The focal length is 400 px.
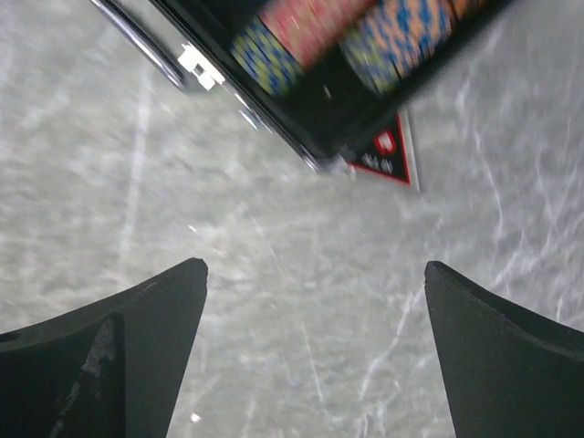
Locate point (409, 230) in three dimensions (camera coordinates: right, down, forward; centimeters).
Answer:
(9.0, 0.9, 29.5)

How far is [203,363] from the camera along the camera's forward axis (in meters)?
0.350

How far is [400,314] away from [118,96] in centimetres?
26.8

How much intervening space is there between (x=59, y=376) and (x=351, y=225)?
0.243 metres

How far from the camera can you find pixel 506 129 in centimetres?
26.5

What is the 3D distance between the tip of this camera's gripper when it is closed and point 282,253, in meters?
0.163

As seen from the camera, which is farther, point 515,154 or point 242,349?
point 242,349

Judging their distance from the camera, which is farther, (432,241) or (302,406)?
(302,406)

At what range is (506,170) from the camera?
0.273m

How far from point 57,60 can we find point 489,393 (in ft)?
1.064

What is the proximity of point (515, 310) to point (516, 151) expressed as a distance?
0.723ft

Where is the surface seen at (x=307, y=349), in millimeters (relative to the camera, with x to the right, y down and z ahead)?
(13, 111, 335)

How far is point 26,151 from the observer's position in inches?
12.18

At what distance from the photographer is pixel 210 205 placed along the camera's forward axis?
1.004ft

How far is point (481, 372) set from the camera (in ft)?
0.289

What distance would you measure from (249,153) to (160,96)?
0.073m

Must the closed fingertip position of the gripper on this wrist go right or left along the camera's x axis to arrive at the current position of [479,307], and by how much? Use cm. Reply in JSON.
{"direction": "right", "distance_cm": 3.7}

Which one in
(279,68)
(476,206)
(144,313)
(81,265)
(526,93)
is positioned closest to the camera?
(144,313)

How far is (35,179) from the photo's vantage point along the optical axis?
31.5 centimetres

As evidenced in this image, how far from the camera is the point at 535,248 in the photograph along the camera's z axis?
0.288m

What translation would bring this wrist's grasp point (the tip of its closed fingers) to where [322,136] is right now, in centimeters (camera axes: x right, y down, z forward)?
(1.2, -7.2, 11.0)

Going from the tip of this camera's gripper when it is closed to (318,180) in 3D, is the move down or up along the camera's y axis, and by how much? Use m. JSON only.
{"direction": "up", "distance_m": 0.046}

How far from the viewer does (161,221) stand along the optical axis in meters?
0.314

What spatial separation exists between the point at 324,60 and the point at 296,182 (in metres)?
0.089

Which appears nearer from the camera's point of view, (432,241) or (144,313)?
(144,313)

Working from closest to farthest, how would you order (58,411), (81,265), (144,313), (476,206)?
(58,411) → (144,313) → (476,206) → (81,265)

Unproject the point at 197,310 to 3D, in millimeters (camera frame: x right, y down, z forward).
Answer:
(-33, 32, 143)
